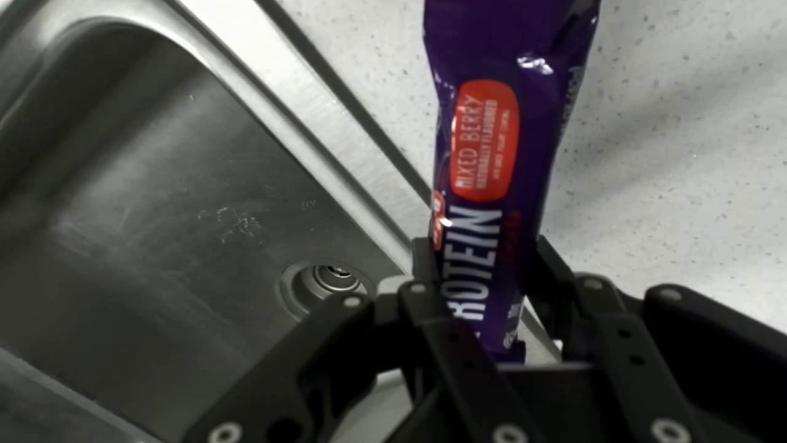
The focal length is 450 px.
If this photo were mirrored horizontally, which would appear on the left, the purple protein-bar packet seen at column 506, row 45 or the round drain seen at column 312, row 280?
The purple protein-bar packet.
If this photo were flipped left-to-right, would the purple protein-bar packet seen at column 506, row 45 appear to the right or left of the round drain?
Left.
